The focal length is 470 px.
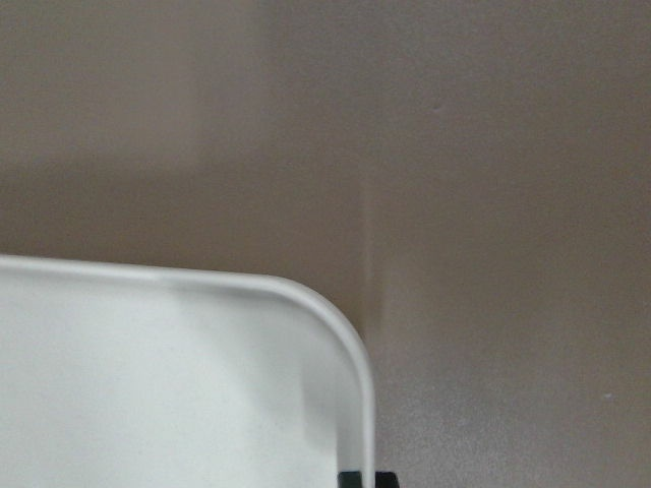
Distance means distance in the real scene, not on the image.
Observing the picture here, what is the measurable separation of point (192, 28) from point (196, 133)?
40 mm

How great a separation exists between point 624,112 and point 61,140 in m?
0.224

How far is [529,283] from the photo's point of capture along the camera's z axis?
0.182m

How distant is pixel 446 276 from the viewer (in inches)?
7.39

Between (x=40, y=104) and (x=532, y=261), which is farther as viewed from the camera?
(x=40, y=104)

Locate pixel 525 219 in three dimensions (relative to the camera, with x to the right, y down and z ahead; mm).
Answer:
(75, -9, 177)

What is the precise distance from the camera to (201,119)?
0.630ft

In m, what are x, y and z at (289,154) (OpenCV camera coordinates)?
(-0.015, -0.036, 0.189)

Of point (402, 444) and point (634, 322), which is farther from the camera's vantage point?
point (402, 444)

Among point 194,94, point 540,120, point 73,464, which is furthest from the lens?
point 73,464

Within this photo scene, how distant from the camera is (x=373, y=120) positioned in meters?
0.180

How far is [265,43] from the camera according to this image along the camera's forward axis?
7.11 inches

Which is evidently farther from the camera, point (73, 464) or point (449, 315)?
point (73, 464)

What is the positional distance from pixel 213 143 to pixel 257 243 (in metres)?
0.045

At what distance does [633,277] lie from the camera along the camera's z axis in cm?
17.5

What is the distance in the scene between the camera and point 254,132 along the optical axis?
0.189m

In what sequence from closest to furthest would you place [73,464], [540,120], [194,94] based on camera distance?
[540,120] < [194,94] < [73,464]

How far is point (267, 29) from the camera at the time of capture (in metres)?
0.179

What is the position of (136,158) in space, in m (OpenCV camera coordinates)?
(-0.081, -0.036, 0.201)

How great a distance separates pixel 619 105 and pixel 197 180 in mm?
162

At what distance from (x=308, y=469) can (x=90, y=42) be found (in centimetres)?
20.1

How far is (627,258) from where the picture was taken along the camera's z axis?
0.174 meters

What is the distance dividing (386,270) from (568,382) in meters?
0.085
